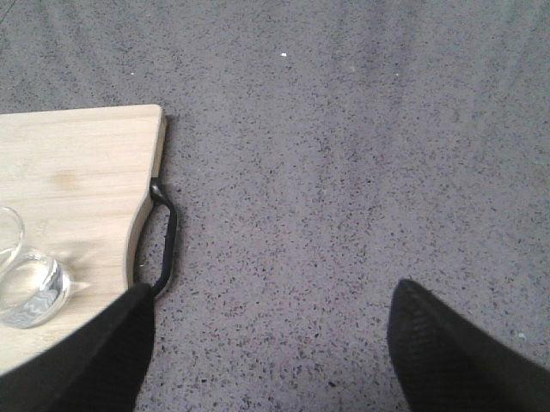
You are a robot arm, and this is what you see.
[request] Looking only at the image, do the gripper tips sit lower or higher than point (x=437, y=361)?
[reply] Higher.
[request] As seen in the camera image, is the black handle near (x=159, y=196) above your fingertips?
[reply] Yes.
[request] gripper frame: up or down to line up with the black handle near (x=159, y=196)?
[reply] Down.
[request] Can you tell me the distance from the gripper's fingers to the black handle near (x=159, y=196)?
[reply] ~21.2 cm.
